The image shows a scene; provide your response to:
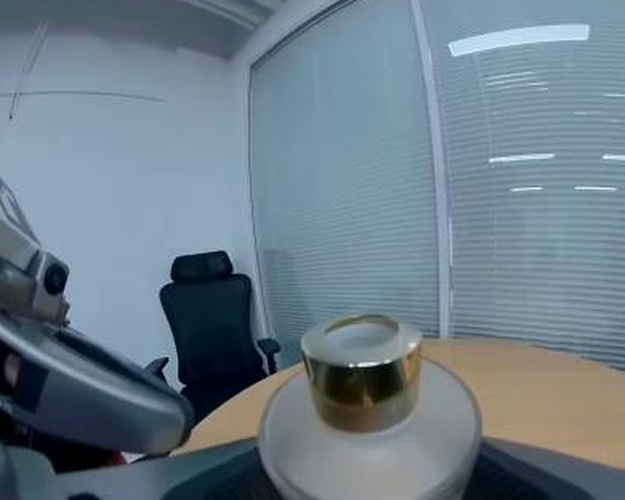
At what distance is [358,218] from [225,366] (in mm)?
1069

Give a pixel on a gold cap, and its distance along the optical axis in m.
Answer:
(362, 367), 0.045 m

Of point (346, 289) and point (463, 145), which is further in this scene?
point (346, 289)

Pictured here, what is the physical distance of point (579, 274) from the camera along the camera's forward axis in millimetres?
430

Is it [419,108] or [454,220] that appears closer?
[454,220]

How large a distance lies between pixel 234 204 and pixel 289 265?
0.615m

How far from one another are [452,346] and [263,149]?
1366 millimetres

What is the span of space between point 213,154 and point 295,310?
112.4cm

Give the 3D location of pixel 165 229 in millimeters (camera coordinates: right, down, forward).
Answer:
(-841, -145, 1392)

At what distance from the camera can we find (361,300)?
97.4cm

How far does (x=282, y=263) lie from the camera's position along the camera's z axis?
4.333 feet

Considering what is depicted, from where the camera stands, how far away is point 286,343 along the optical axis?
1357 millimetres

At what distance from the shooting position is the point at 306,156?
46.38 inches

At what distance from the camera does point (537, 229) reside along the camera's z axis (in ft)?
1.737

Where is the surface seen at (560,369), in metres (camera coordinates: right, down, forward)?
(0.582, 0.250, 0.333)

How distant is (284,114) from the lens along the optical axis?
1.292 meters

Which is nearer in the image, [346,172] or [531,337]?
[531,337]

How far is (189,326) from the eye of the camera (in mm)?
1291
